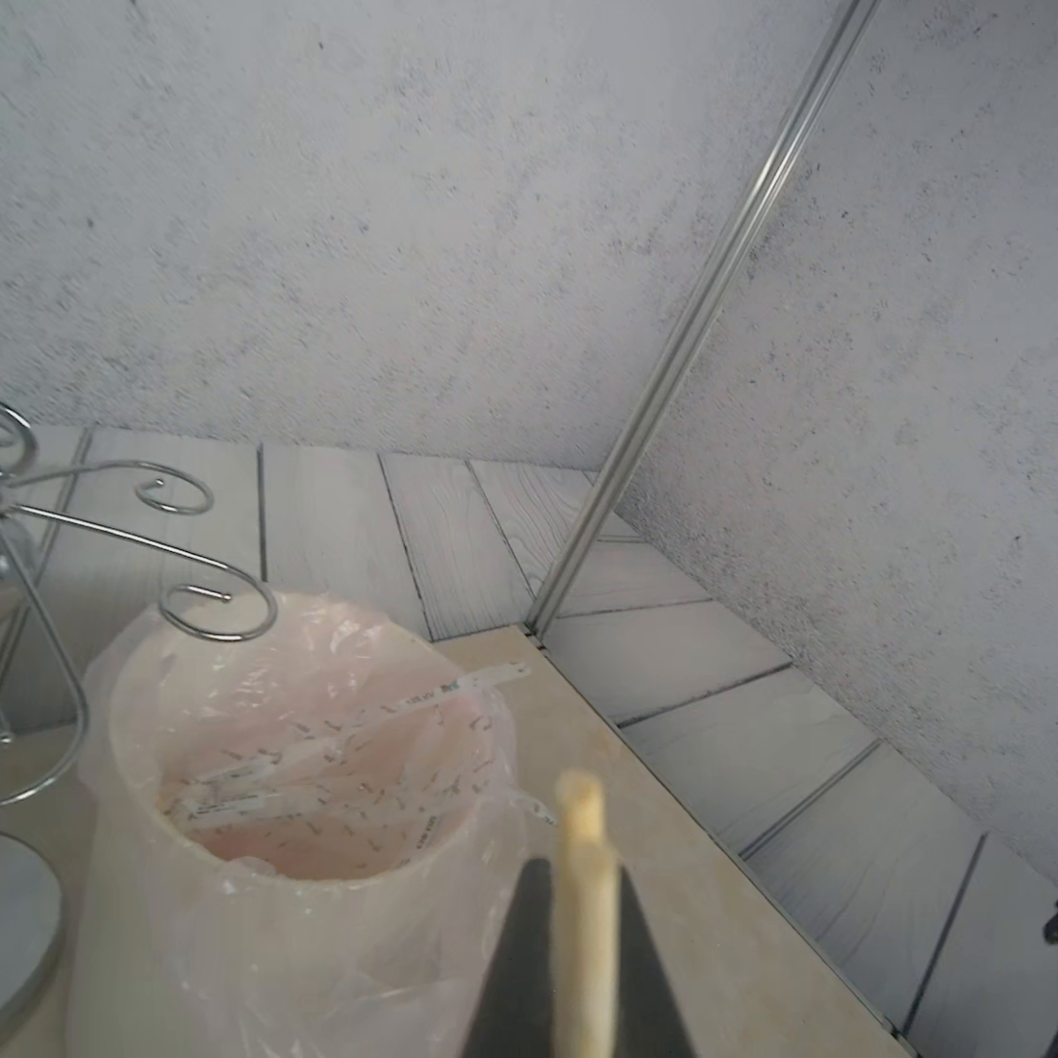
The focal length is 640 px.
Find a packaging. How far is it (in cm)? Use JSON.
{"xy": [298, 763], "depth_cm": 38.3}
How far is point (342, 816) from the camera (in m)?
0.376
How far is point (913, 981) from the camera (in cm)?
72.7
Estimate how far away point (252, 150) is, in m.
0.410
